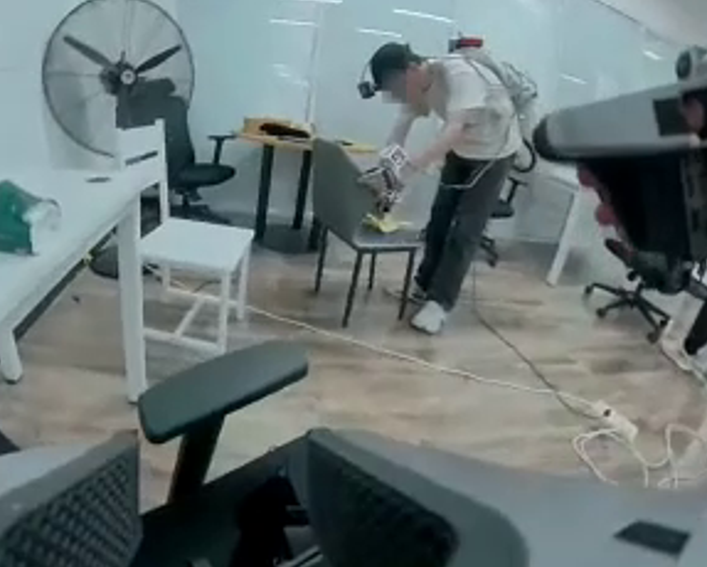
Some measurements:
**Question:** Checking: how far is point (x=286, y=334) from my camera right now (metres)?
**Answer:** 1.75 m

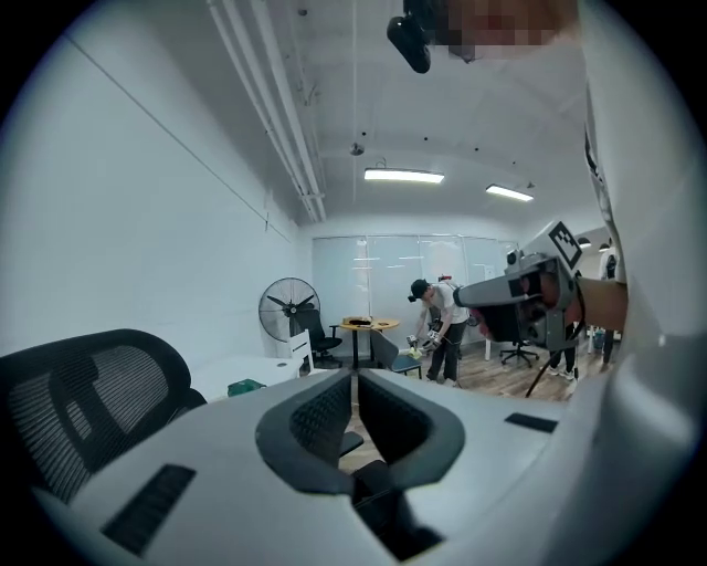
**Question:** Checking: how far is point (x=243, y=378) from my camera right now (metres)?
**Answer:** 0.75 m

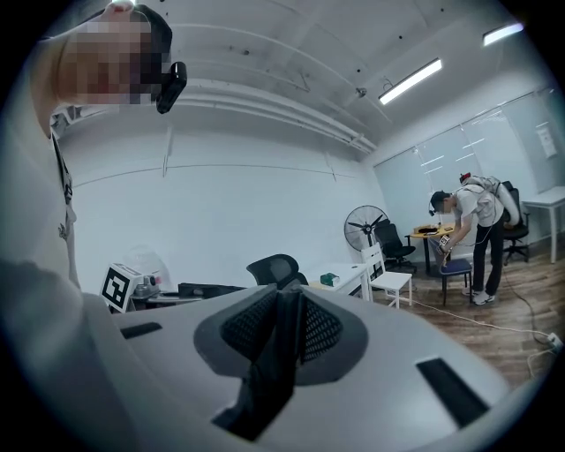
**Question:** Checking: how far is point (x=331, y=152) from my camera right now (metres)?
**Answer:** 2.57 m

